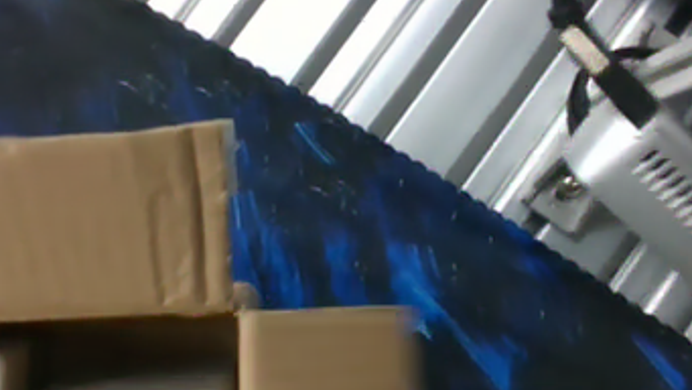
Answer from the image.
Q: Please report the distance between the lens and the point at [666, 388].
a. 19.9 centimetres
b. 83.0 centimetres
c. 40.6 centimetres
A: c.
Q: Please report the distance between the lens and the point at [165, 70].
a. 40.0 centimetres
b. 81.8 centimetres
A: a.
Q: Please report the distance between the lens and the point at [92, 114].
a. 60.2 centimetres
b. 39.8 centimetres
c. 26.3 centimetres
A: b.
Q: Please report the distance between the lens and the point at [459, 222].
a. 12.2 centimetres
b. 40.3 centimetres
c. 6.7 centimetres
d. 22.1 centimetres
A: b.
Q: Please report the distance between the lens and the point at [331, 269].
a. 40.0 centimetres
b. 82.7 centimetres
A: a.
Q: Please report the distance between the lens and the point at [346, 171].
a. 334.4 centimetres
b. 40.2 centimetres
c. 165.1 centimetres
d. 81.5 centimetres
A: b.
